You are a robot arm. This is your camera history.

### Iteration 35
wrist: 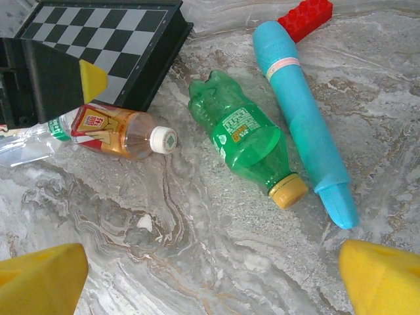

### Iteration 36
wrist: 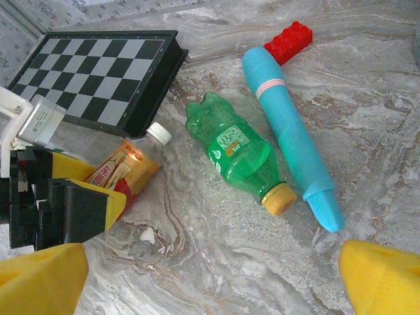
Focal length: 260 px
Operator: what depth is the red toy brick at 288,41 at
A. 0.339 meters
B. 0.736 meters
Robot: A
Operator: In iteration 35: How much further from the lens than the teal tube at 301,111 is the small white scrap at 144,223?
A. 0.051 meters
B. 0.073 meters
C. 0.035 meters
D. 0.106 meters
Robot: A
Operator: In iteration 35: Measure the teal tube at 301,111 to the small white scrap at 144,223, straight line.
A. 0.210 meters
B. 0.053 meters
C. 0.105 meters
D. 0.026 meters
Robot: A
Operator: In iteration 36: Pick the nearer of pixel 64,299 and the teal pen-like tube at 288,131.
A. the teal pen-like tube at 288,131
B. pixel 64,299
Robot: B
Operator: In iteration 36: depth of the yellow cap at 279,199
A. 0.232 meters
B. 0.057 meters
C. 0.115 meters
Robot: A
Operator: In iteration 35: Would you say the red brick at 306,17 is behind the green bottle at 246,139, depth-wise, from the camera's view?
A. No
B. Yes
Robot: B
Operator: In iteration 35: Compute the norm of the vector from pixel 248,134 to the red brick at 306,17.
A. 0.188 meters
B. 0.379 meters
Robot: A
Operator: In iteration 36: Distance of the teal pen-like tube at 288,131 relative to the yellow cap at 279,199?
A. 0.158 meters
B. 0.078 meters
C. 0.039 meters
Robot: B
